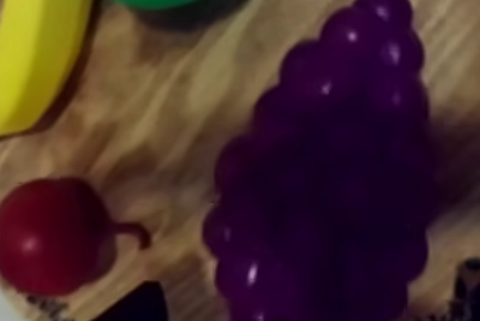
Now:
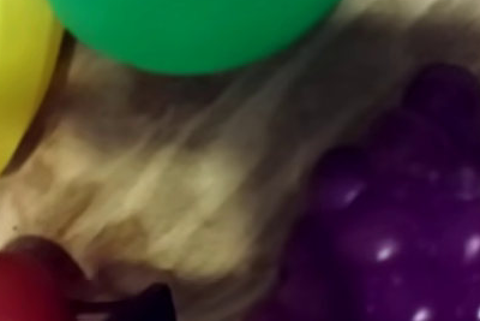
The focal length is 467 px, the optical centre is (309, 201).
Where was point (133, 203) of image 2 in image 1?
[142, 134]
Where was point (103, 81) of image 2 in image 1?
[118, 43]
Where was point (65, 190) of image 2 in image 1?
[91, 133]
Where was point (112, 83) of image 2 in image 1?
[124, 44]
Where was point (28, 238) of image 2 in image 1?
[61, 178]
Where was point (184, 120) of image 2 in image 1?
[175, 63]
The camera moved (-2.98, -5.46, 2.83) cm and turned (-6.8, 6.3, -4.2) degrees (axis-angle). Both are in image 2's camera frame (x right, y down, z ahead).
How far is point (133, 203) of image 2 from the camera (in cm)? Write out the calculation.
In image 1: (142, 134)
Lens distortion: too large to triangulate
Depth by eye ≈ 14.0 cm
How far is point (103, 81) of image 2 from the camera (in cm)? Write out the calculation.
In image 1: (118, 43)
Lens distortion: too large to triangulate
Depth by eye ≈ 12.5 cm
